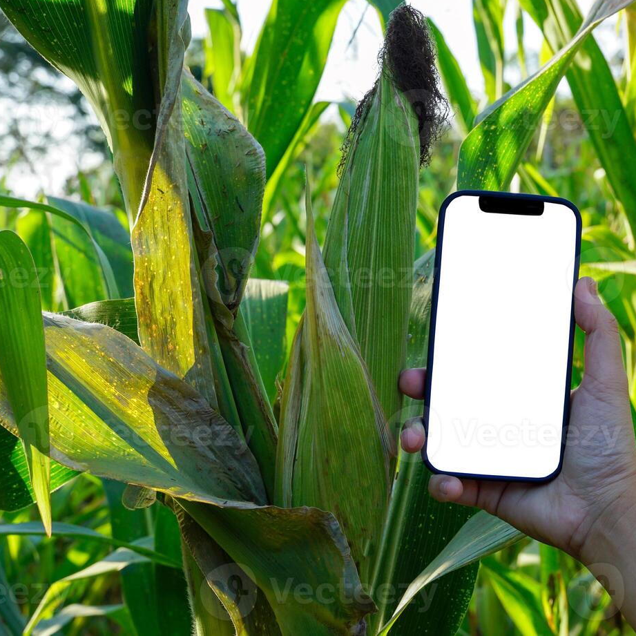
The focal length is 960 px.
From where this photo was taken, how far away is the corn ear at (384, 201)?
Roughly 0.468 meters from the viewpoint.

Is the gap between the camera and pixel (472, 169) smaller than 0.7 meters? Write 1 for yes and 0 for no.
1

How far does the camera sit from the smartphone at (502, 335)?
Its depth is about 0.532 meters.

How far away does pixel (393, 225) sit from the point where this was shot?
That's 0.469 meters.

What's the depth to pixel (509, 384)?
It's 0.530 meters away.

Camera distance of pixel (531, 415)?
It's roughly 0.524 meters from the lens.

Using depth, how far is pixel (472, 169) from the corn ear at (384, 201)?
About 0.078 meters, straight-line.

